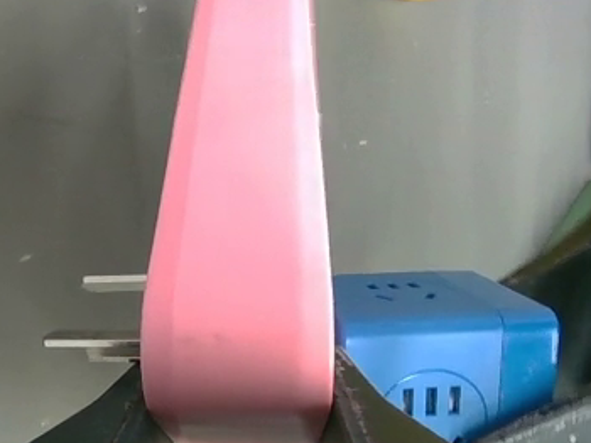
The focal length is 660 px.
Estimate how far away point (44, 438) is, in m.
0.09
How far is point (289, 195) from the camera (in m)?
0.12
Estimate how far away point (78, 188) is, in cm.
20.6
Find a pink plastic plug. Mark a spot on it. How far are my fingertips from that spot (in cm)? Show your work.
Where the fingertips would meet: at (240, 361), depth ≈ 14.9 cm
Pink plastic plug: at (237, 310), depth ≈ 10.8 cm
Forward = object depth − fingertip depth = 10.8 − 14.9 = -4.1 cm
Right of the fingertips ≈ -0.1 cm
Down from the fingertips ≈ -1.4 cm
Straight-line distance = √(forward² + right² + down²) = √((-4.1)² + (-0.1)² + (-1.4)²) = 4.3 cm
